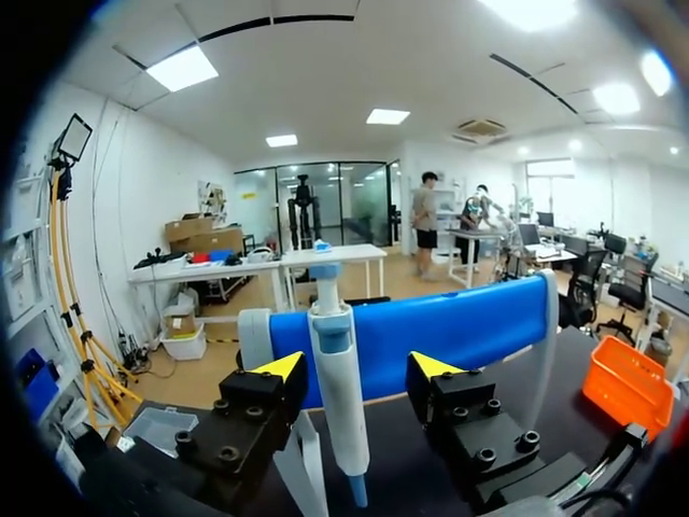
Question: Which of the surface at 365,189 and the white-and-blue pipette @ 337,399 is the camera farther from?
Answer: The surface at 365,189 is farther.

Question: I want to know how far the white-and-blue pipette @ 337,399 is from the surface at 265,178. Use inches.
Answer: Approximately 237.7 inches.

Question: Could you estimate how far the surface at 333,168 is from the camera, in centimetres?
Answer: Depth: 541.0 centimetres.

